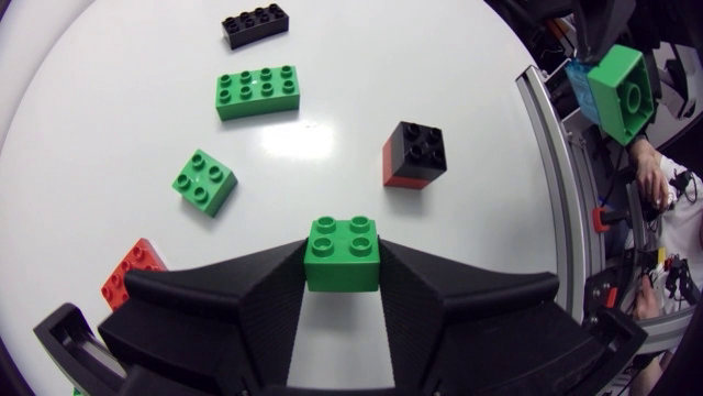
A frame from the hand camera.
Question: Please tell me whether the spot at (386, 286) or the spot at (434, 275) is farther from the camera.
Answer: spot at (386, 286)

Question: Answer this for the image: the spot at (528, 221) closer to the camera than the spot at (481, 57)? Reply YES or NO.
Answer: YES.

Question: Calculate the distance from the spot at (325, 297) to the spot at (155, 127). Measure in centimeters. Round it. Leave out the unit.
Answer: 19

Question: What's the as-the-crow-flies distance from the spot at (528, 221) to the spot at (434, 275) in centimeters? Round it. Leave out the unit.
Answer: 21

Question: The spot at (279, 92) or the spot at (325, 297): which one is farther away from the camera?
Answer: spot at (279, 92)

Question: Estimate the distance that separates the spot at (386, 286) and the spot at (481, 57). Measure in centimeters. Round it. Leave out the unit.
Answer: 33

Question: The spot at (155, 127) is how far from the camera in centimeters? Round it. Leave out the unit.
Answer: 16

